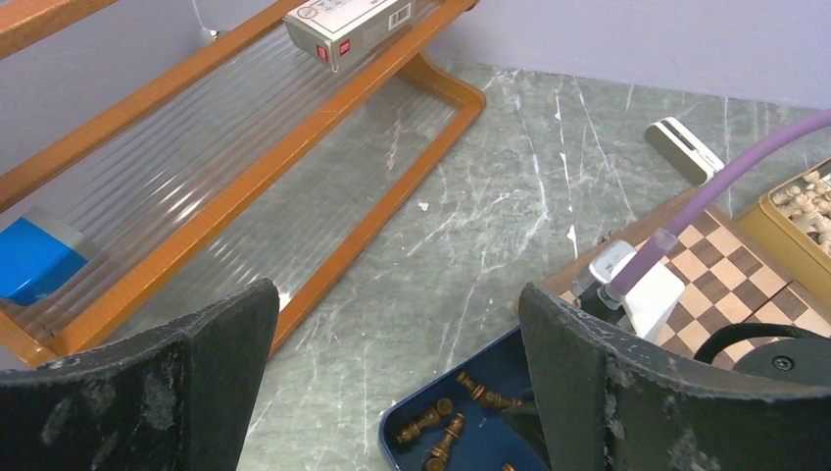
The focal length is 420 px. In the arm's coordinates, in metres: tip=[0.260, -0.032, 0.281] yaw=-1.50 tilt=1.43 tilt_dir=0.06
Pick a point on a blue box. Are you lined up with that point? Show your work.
Blue box: pixel (489, 446)
Going straight down, the gripper lands at: (377, 413)
Gap right in the image ≈ 0.101 m
Gap up in the image ≈ -0.026 m
Image right, in the arm's axes = (cos(yaw), sin(yaw)) = (cos(-1.50), sin(-1.50)) = (0.071, -0.997)
Image up, in the arm's axes = (-sin(yaw), cos(yaw)) = (0.997, 0.071)
Move = gap right × image right + gap up × image up = 0.101 × (0.071, -0.997) + (-0.026) × (0.997, 0.071) = (-0.019, -0.103) m
Goal = tip + move = (0.260, -0.032) + (-0.019, -0.103) = (0.241, -0.135) m
Length of the move = √((-0.019)² + (-0.103)²) = 0.105 m
Lined up (within 0.02 m)? 0.105 ≥ 0.02, so no
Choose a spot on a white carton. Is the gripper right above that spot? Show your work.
White carton: pixel (336, 28)
Going straight down, the gripper lands at: (377, 413)
Gap right in the image ≈ -0.054 m
Gap up in the image ≈ 0.268 m
Image right, in the arm's axes = (cos(yaw), sin(yaw)) = (cos(-1.50), sin(-1.50)) = (0.071, -0.997)
Image up, in the arm's axes = (-sin(yaw), cos(yaw)) = (0.997, 0.071)
Move = gap right × image right + gap up × image up = -0.054 × (0.071, -0.997) + 0.268 × (0.997, 0.071) = (0.263, 0.073) m
Goal = tip + move = (0.260, -0.032) + (0.263, 0.073) = (0.523, 0.041) m
Length of the move = √(0.263² + 0.073²) = 0.273 m
Lined up (within 0.02 m)? 0.273 ≥ 0.02, so no
